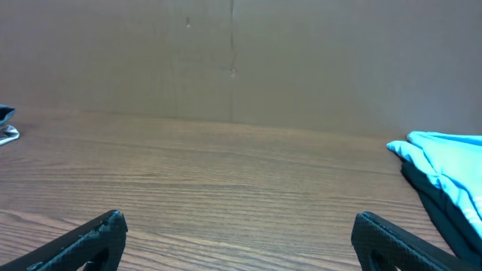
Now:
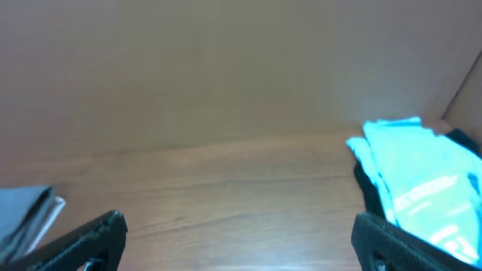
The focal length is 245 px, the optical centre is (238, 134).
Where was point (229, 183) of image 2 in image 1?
[229, 155]
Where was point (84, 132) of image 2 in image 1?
[82, 80]
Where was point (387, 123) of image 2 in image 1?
[440, 135]
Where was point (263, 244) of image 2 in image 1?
[262, 222]
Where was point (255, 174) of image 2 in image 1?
[266, 153]
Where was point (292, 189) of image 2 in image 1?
[314, 174]
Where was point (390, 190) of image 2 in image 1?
[465, 187]
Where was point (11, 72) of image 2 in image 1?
out of view
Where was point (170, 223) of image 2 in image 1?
[137, 177]
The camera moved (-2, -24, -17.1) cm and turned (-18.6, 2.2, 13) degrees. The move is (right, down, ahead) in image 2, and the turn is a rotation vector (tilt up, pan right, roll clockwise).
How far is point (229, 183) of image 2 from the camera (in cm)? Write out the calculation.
In image 1: (229, 155)
Lens distortion: small
Corrected for the turn = (229, 155) rotated by (18.6, -2.2, -13) degrees = (215, 78)
Disparity in y = 78 − 183 = -105 px
Pixels from centre = 78 − 134 = -56 px
Depth = (focal length × move down − pixels from centre × move ahead) ÷ disparity = (245 × (-24) − (-56) × (-17.1)) ÷ (-105) = (-5880 − 957.6) ÷ (-105) = -6837.6 ÷ (-105) = 65.1 cm
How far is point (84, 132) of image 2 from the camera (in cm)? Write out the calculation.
In image 1: (82, 80)
Lens distortion: small
Corrected for the turn = (82, 80) rotated by (18.6, -2.2, -13) degrees = (31, 30)
Disparity in y = 30 − 132 = -102 px
Pixels from centre = 30 − 134 = -104 px
Depth = (focal length × move down − pixels from centre × move ahead) ÷ disparity = (245 × (-24) − (-104) × (-17.1)) ÷ (-102) = (-5880 − 1778.4) ÷ (-102) = -7658.4 ÷ (-102) = 75.1 cm
